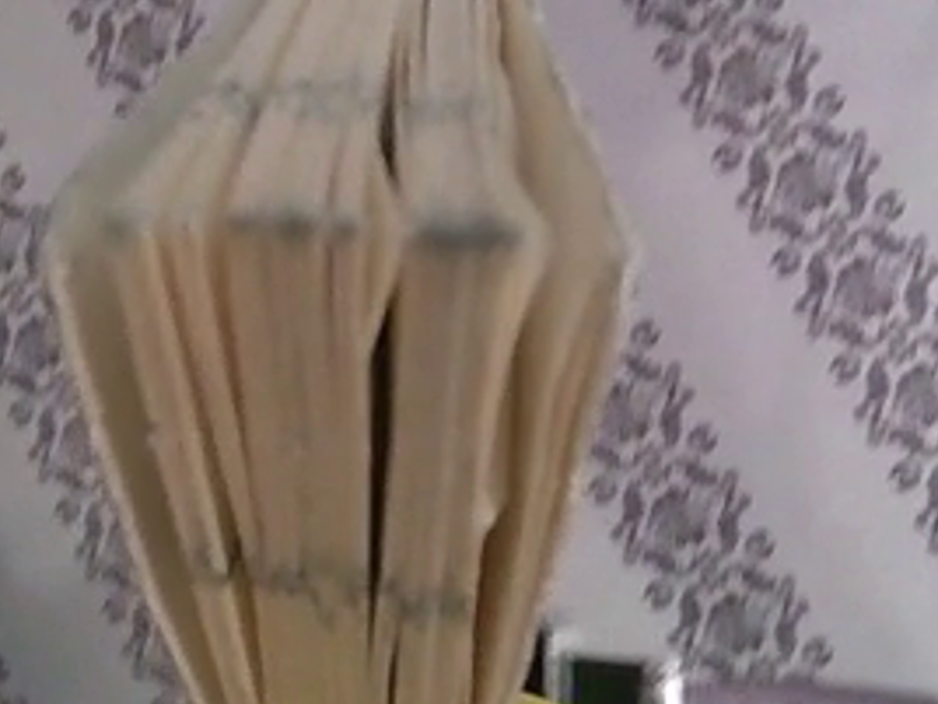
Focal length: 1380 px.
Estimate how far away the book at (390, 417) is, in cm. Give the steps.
Physical span ≈ 2.2 cm
Opposite edges: (119, 506), (615, 345)
Apparent span = sqrt((615 - 119)^2 + (506 - 345)^2) = 521 px
Depth = focal length * physical span / apparent span = 1380 * 2.2 / 521 = 5.8 cm
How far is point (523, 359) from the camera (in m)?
0.058
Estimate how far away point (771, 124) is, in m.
0.691
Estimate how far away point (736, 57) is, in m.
0.695
